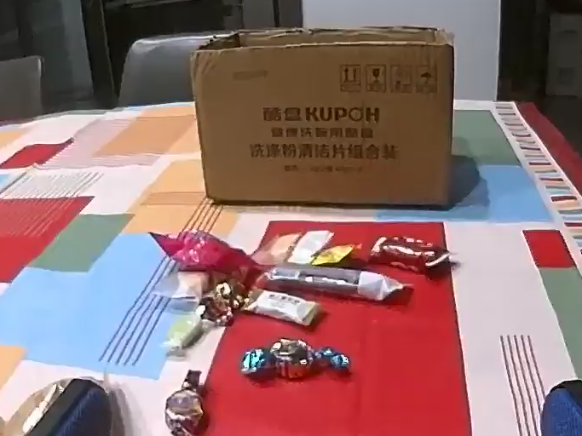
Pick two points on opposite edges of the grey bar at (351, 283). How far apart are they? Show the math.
True span ≈ 10.4 cm
Opposite edges: (262, 274), (406, 290)
Span in pixels = sqrt((406 - 262)^2 + (290 - 274)^2) = 145 px
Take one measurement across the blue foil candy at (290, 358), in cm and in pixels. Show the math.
True span ≈ 6.5 cm
Opposite edges: (240, 360), (348, 357)
Span in pixels = sqrt((348 - 240)^2 + (360 - 357)^2) = 108 px
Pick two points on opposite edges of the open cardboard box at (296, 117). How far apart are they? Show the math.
True span ≈ 22.8 cm
Opposite edges: (196, 117), (452, 117)
Span in pixels = 452 - 196 = 256 px
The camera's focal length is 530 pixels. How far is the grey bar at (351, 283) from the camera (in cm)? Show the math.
Depth = focal length * true span / span in pixels = 530 * 10.4 / 145 = 38.0 cm
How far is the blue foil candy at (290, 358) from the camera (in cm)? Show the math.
Depth = focal length * true span / span in pixels = 530 * 6.5 / 108 = 31.9 cm
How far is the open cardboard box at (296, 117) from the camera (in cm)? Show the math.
Depth = focal length * true span / span in pixels = 530 * 22.8 / 256 = 47.2 cm
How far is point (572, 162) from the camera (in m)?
0.567
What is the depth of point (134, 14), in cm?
336.9
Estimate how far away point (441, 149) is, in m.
0.446
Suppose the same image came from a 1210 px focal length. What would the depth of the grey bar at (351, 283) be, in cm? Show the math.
Depth = focal length * true span / span in pixels = 1210 * 10.4 / 145 = 86.8 cm
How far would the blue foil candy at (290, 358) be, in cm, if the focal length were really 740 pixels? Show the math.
Depth = focal length * true span / span in pixels = 740 * 6.5 / 108 = 44.5 cm
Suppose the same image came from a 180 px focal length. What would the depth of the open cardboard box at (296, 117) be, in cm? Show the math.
Depth = focal length * true span / span in pixels = 180 * 22.8 / 256 = 16.0 cm
